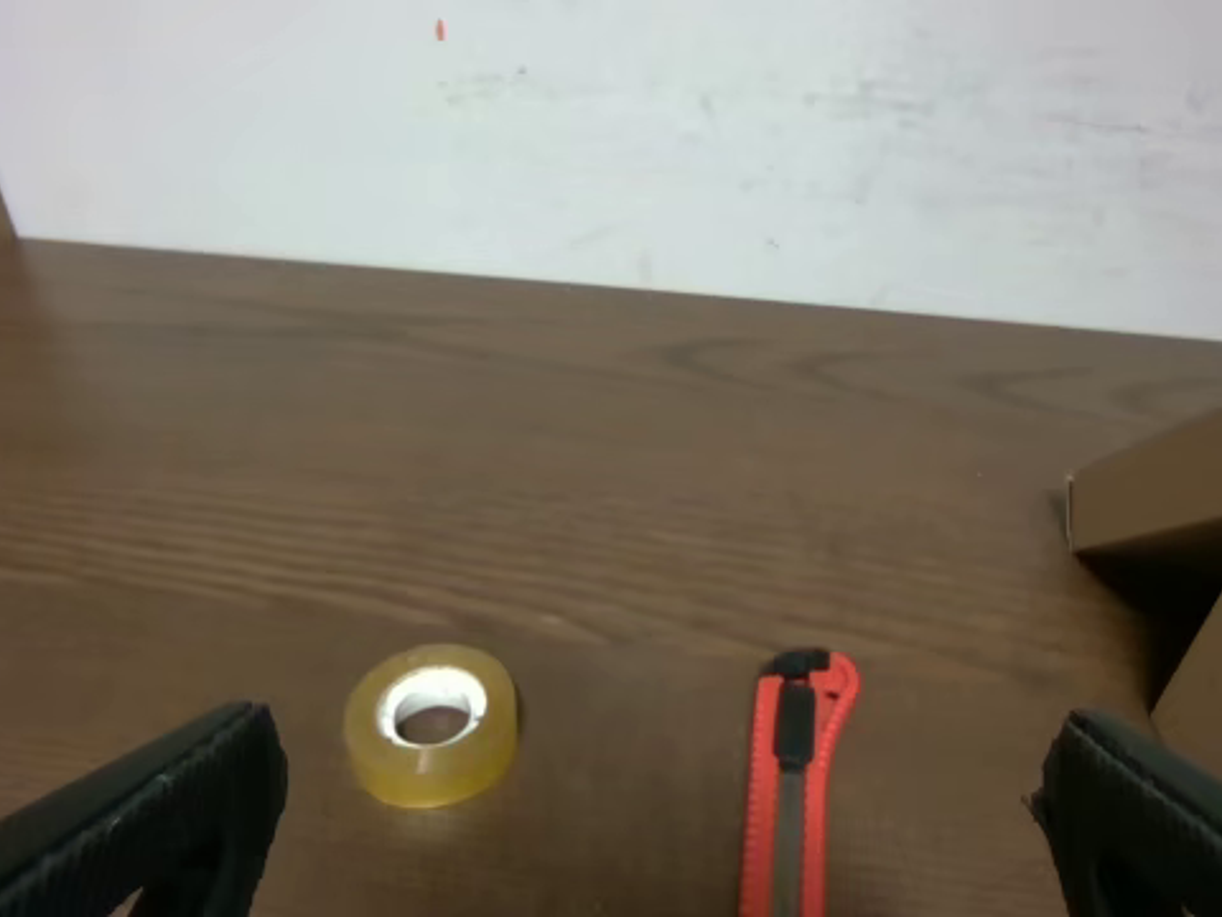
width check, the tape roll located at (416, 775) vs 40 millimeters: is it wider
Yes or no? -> Yes.
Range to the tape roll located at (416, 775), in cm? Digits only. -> 26.0
